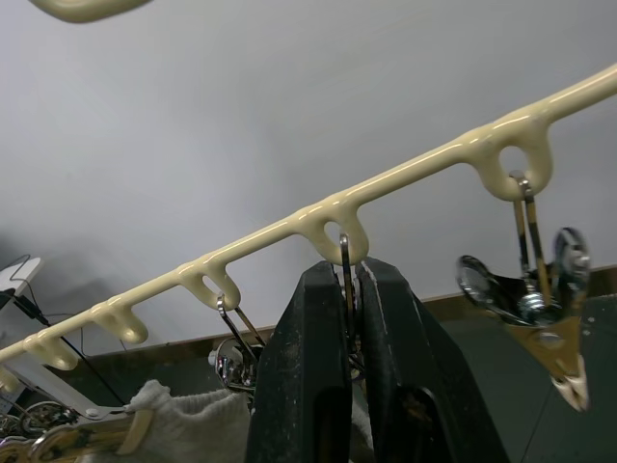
Input: Does point (58, 362) lie farther from the camera than point (402, 342)?
Output: Yes
Input: Am I right that point (380, 305) is closer to the camera than point (301, 229), or not?
Output: Yes
Input: Is point (321, 330) less than 2 inches from the camera?
Output: No
Input: What depth does the camera see point (310, 322) at? Give it in inches. No need to be exact.
Output: 3 inches
Input: What's the depth of point (348, 205) in this frame? Give it in inches. No need to be exact.
Output: 4 inches
Input: How far do you reckon point (58, 362) is from point (301, 229)? Give it in inches. No need to be exact.
Output: 4 inches
